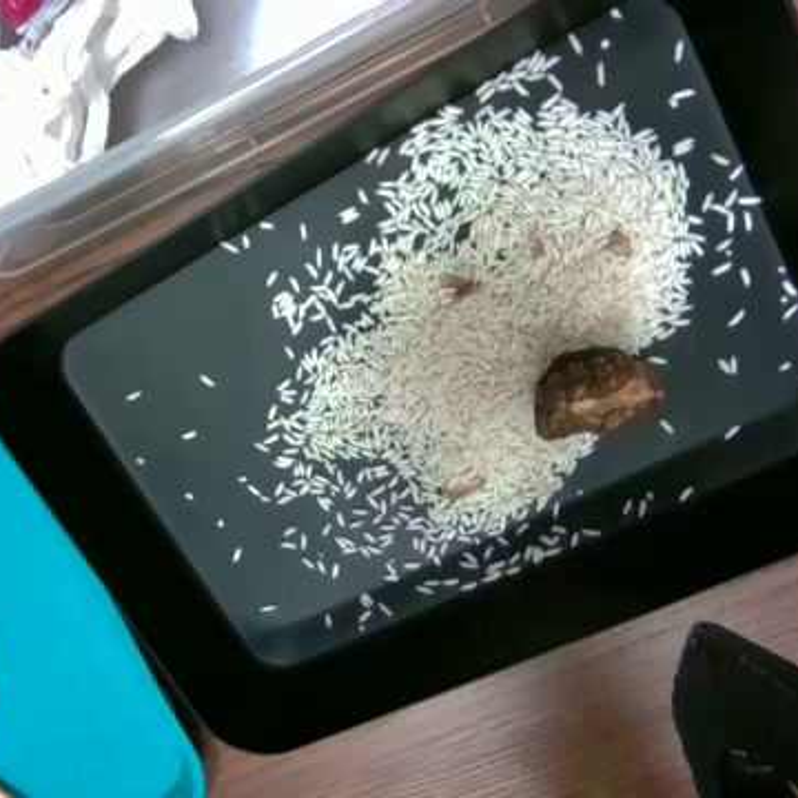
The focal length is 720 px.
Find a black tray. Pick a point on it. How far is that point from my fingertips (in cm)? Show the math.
Where the fingertips would meet: pixel (327, 660), depth ≈ 9.5 cm
Black tray: pixel (282, 679), depth ≈ 30.9 cm
Forward = object depth - fingertip depth = 30.9 - 9.5 = 21.4 cm
Right of the fingertips ≈ -2.0 cm
Down from the fingertips ≈ 8.7 cm
Distance = √(forward² + right² + down²) = √(21.4² + (-2.0)² + 8.7²) = 23.2 cm
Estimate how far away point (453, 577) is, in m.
0.289
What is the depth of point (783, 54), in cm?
20.0
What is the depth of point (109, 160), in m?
0.157
